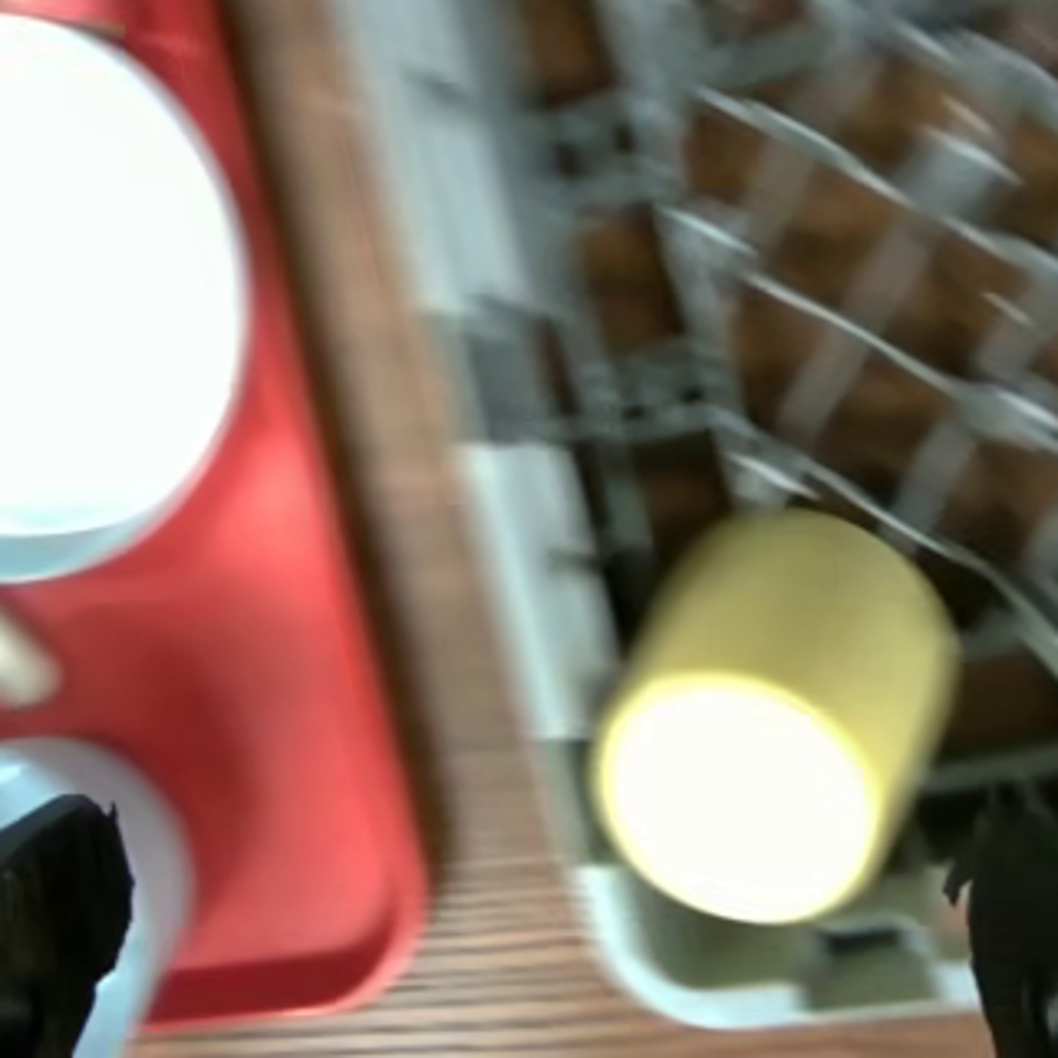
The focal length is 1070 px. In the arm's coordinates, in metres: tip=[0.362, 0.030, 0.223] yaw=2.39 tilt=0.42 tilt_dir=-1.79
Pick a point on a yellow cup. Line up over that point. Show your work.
Yellow cup: pixel (772, 720)
Going straight down, the gripper lands at: (701, 547)
Error right in the picture ≈ 0.019 m
Error up in the picture ≈ -0.023 m
Picture right, in the arm's axes = (cos(yaw), sin(yaw)) = (cos(2.39), sin(2.39)) = (-0.731, 0.683)
Picture up, in the arm's axes = (-sin(yaw), cos(yaw)) = (-0.683, -0.731)
Move = error right * picture right + error up * picture up = 0.019 * (-0.731, 0.683) + (-0.023) * (-0.683, -0.731) = (0.002, 0.030) m
Goal = tip + move = (0.362, 0.030) + (0.002, 0.030) = (0.364, 0.060) m
Length of the move = sqrt(0.002^2 + 0.030^2) = 0.030 m
Lined up before the move (within 0.02 m)? 0.030 >= 0.02, so no
